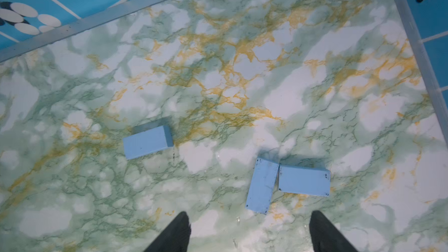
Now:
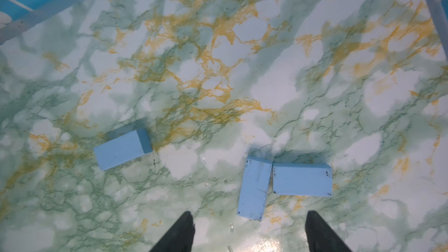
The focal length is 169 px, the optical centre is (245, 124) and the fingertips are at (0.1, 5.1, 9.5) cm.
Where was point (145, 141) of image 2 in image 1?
[167, 136]
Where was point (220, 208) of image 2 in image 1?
[229, 202]
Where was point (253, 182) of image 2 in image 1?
[261, 179]
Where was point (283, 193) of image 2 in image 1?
[287, 191]
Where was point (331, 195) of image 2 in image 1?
[329, 196]
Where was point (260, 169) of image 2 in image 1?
[269, 168]
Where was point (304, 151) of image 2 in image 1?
[307, 156]
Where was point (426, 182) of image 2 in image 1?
[410, 191]
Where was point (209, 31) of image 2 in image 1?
[232, 49]
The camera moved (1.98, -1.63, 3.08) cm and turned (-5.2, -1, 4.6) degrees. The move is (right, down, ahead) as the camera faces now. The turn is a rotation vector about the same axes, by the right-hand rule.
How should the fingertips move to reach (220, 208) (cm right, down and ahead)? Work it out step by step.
Same point in image 1: (229, 202)
Lens distortion: small
Without the rotation = (229, 202) rotated by (5.2, 1, -4.6) degrees = (238, 185)
Shift in y = 185 − 208 = -23 px
Pixels from centre = 185 − 124 = 61 px
Depth = (focal length × move down − pixels from centre × move ahead) / shift = (169 × (-1.63) − 61 × 3.08) / (-23) = (-275.47 − 187.88) / (-23) = -463.35 / (-23) = 20.1 cm
Right of the camera ≈ -2.9 cm
Down from the camera ≈ 9.3 cm
Offset = (right, down, depth) − fingertips = (-2.9, 9.3, 20.1) − (0.1, 5.1, 9.5) = (-3.0, 4.2, 10.6) cm
Between the fingers? no
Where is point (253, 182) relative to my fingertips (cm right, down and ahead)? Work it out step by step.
Same point in image 1: (261, 179)
Lens distortion: small
Without the rotation = (261, 179) rotated by (5.2, 1, -4.6) degrees = (267, 161)
Shift in y = 161 − 182 = -21 px
Pixels from centre = 161 − 124 = 37 px
Depth = (focal length × move down − pixels from centre × move ahead) / shift = (169 × (-1.63) − 37 × 3.08) / (-21) = (-275.47 − 113.96) / (-21) = -389.43 / (-21) = 18.5 cm
Right of the camera ≈ 0.9 cm
Down from the camera ≈ 5.9 cm
Offset = (right, down, depth) − fingertips = (0.9, 5.9, 18.5) − (0.1, 5.1, 9.5) = (0.8, 0.8, 9.0) cm
Between the fingers? no
